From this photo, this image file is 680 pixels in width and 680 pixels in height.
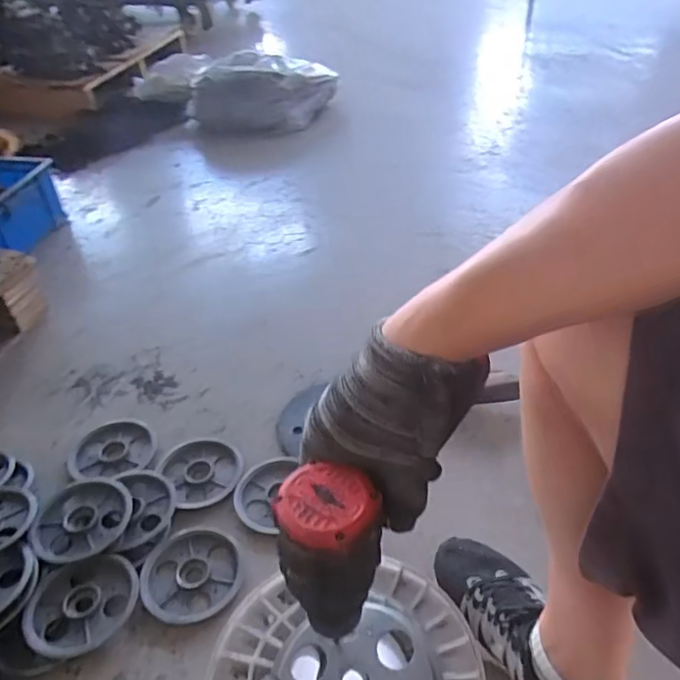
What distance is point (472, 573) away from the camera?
2.187 feet

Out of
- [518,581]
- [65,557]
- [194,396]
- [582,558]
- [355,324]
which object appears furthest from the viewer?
[355,324]

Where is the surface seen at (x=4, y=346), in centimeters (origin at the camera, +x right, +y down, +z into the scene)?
(-61.7, 1.2, 112.3)

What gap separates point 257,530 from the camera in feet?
2.609

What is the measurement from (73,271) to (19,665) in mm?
880

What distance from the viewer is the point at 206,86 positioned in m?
1.917

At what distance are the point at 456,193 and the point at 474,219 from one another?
15.8 centimetres

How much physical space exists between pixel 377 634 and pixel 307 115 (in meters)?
1.785

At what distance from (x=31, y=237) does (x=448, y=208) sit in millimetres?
985

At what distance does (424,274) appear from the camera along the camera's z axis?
1382 mm

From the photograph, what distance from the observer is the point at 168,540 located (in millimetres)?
779

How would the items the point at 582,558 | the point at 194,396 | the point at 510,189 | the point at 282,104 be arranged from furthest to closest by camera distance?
the point at 282,104, the point at 510,189, the point at 194,396, the point at 582,558

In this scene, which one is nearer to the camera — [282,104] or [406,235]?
[406,235]

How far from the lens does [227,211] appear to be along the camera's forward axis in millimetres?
1544

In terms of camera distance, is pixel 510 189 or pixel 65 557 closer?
pixel 65 557

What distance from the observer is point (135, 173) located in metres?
1.773

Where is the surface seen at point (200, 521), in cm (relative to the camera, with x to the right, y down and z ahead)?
(-18.8, 24.6, 80.2)

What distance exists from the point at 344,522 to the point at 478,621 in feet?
1.261

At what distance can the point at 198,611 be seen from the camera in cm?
70.5

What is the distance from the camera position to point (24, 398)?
1.040 m

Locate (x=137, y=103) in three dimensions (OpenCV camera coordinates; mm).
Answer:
(-692, -813, 2086)

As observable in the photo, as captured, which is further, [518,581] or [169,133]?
[169,133]

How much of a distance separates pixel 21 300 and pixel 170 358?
0.312 m
